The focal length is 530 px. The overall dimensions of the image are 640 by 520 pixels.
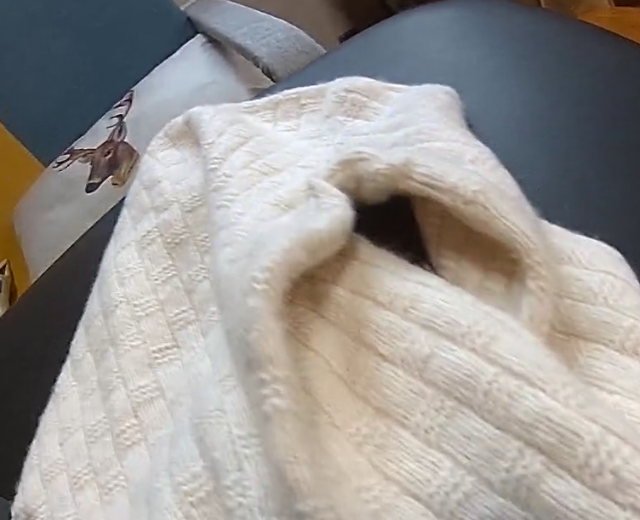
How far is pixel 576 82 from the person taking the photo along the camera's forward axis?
0.332 meters

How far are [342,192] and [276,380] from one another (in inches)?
4.36

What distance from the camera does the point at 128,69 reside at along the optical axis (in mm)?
903

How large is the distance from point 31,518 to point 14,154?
859 millimetres

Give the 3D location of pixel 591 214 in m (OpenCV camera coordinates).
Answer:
(0.144, -0.031, 0.255)

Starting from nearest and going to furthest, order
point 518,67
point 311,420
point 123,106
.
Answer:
point 311,420 < point 518,67 < point 123,106

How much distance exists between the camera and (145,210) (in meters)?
0.389

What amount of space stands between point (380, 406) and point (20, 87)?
3.202 ft

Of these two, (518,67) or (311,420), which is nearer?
(311,420)

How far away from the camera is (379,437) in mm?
170

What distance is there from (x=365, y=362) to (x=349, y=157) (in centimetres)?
10.7

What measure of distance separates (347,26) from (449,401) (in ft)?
4.307

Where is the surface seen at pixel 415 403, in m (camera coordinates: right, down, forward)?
(0.033, 0.049, 0.173)

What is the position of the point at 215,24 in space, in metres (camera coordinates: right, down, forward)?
(-0.165, -0.386, 0.772)

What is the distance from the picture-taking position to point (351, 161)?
250mm

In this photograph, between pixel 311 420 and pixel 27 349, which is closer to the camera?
pixel 311 420

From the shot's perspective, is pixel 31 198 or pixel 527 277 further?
pixel 31 198

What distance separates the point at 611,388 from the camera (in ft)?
0.548

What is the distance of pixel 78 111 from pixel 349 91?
72.9 cm

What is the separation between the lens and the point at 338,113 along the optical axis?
36.9 cm

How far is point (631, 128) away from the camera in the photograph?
0.286m

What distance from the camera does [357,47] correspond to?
1.629 ft

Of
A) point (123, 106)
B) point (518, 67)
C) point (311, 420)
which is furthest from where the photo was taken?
point (123, 106)
